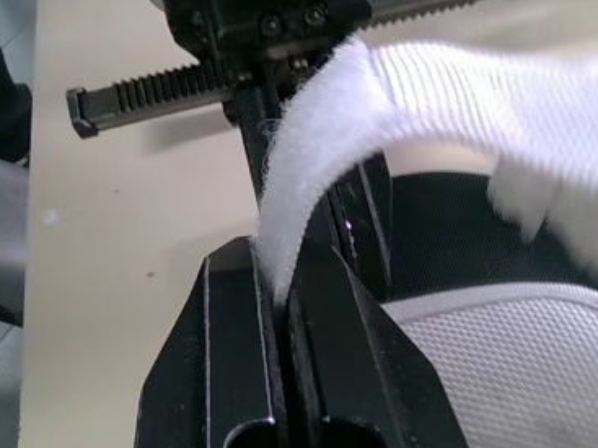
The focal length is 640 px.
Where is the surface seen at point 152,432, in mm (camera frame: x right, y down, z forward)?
(-15, 21, 62)

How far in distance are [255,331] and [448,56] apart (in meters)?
0.04

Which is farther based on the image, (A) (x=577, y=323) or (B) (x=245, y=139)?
(B) (x=245, y=139)

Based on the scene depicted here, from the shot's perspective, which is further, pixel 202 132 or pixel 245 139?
pixel 202 132

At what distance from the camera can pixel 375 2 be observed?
14.5 centimetres

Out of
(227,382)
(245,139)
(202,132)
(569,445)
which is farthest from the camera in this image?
(202,132)

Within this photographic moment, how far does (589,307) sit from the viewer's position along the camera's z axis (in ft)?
0.33

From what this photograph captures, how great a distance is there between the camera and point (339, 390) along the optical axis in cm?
6.5

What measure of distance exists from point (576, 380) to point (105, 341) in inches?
5.30

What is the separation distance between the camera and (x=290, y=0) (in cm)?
13.2

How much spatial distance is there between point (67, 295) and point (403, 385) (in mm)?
153

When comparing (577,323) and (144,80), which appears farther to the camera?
(144,80)

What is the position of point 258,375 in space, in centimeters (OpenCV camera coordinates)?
(-0.4, 1.6, 6.6)

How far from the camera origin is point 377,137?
0.242 feet

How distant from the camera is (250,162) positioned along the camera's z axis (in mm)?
151

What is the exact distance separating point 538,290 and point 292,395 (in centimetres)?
5.1

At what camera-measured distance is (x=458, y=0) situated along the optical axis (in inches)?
6.00

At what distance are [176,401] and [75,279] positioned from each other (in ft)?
0.48

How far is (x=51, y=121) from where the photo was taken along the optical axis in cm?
22.4

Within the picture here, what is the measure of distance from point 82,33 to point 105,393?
14.2 cm

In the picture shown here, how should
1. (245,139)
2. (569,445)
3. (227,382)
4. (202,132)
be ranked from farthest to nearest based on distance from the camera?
(202,132)
(245,139)
(569,445)
(227,382)

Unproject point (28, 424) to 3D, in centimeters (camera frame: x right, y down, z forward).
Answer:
(-8.0, 5.9, 17.8)

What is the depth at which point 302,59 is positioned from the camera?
145mm
